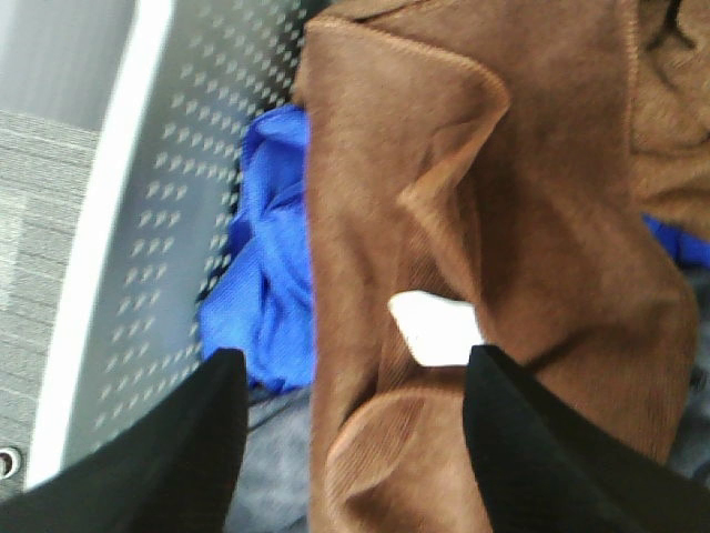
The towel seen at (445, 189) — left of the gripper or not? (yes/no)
no
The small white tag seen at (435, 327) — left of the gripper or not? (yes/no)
no
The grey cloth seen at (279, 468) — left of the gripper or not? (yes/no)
yes
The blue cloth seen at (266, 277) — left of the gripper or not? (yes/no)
yes
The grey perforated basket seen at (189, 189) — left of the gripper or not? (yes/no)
yes
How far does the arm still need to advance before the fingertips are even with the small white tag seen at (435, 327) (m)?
Around 0.062 metres forward.
